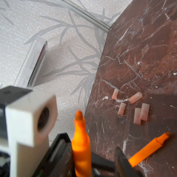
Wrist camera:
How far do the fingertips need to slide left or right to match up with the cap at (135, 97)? Right 11.6 cm.
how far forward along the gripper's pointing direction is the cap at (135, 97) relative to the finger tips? Around 17.4 cm.
